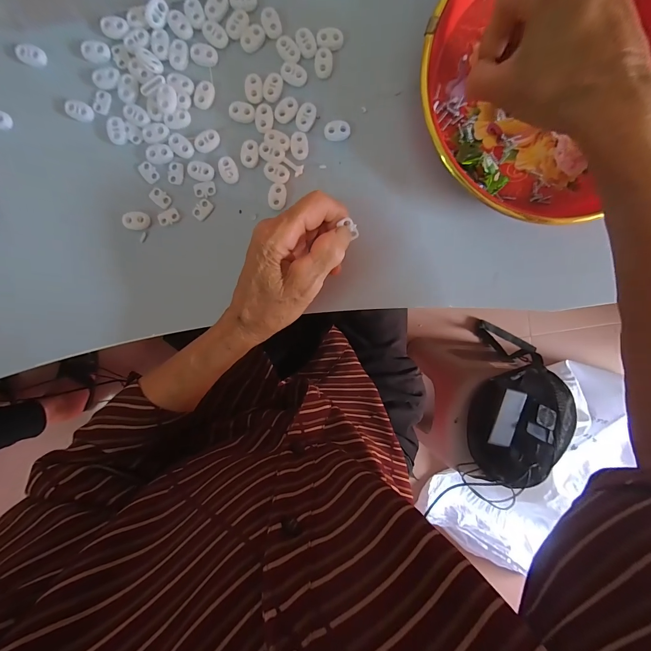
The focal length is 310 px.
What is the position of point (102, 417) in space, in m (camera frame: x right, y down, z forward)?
(-0.192, 0.079, 0.264)

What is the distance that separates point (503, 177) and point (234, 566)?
337mm

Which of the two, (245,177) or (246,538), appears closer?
(246,538)

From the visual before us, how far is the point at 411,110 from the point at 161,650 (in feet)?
1.25

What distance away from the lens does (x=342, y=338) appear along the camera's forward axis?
1.376 feet

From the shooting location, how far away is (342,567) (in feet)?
0.62

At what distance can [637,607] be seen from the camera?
0.490 feet

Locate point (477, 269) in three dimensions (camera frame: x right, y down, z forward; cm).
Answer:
(13.7, -5.0, 27.6)

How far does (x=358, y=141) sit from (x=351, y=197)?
0.152 feet

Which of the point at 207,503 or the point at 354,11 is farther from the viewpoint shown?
the point at 354,11

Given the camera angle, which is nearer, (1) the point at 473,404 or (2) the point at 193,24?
(2) the point at 193,24

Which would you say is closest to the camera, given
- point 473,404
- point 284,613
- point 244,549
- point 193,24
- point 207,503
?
point 284,613

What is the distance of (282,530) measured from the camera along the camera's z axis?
198 millimetres

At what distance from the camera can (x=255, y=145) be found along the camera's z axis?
0.856ft

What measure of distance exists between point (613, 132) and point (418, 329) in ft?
2.78

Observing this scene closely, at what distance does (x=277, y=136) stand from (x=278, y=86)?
4.1cm

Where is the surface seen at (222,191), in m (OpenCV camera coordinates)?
(-0.090, -0.117, 0.268)

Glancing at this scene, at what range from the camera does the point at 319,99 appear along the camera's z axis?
0.26 meters

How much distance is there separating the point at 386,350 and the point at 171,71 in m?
0.37

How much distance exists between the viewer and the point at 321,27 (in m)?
0.25

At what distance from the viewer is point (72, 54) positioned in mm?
254

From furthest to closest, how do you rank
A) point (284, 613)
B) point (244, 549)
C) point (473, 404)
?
point (473, 404) → point (244, 549) → point (284, 613)

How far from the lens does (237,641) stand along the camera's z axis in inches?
5.71
